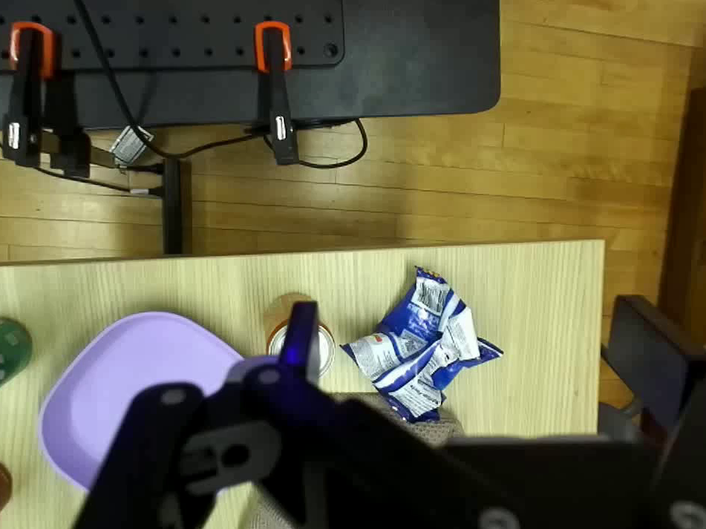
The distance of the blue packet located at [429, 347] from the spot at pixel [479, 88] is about 24.6 centimeters.
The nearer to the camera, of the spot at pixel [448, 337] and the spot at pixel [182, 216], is the spot at pixel [448, 337].
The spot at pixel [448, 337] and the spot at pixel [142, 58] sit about 36.6 centimeters from each other.
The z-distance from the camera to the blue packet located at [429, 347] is 50.3 centimeters.
